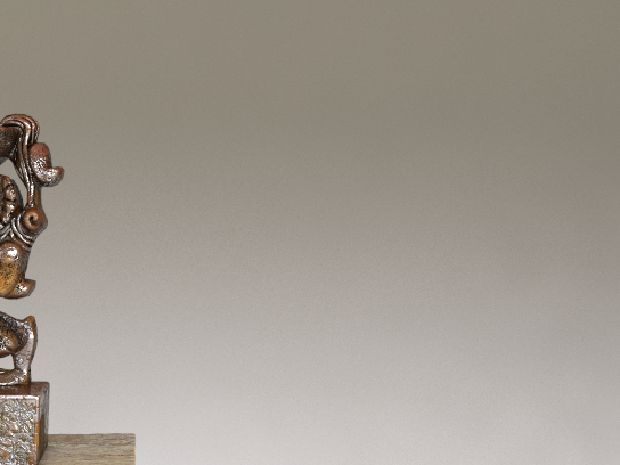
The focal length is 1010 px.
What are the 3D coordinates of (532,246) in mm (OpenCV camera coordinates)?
(626, 37, 2926)

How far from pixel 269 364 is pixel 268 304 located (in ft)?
0.52

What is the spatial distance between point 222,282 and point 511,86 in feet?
3.28

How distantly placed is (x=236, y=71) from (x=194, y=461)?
3.50ft

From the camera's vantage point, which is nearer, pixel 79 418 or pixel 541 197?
pixel 79 418

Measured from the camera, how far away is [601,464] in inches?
116

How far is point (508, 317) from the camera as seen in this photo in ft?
9.54

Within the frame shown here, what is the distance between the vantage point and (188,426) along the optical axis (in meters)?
2.75

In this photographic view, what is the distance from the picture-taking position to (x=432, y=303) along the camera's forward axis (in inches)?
113

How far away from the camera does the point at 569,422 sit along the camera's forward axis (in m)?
2.93

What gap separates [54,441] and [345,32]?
6.20 ft

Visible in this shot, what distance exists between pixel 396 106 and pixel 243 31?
48cm

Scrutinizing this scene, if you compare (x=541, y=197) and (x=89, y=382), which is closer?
(x=89, y=382)

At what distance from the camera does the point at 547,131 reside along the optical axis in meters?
2.94

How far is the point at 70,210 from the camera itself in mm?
2711

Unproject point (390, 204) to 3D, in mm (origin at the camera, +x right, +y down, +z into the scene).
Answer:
(223, -80, 2859)

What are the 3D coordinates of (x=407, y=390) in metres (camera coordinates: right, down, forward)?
(0.26, 0.43, 2.85)

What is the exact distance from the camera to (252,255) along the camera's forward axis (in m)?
2.79

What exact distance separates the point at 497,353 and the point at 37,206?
6.58ft

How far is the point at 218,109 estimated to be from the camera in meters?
2.79
